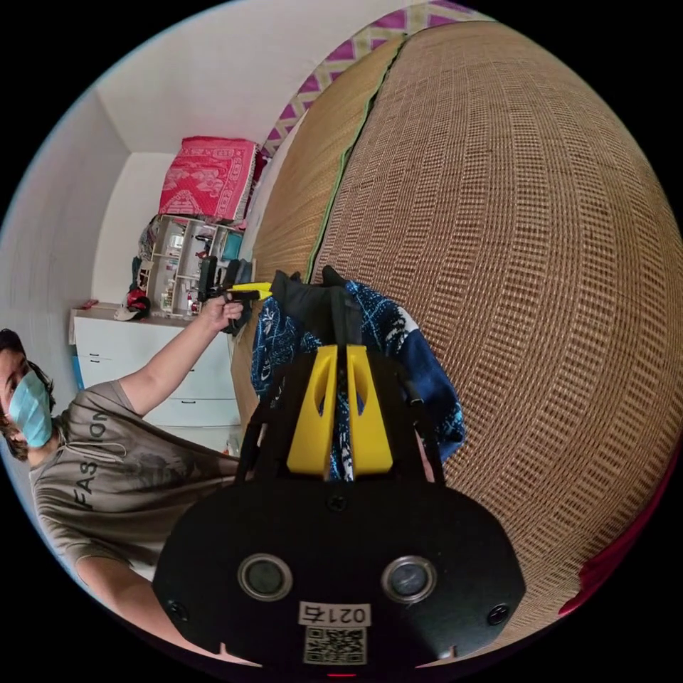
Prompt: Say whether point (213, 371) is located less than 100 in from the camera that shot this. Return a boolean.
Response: True

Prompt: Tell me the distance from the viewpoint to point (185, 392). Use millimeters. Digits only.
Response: 1864

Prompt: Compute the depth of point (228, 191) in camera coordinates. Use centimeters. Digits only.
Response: 149.1

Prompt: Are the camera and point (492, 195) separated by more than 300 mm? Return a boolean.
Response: False

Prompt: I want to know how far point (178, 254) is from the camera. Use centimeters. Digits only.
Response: 176.1

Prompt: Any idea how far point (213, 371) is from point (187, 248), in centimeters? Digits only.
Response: 154.1

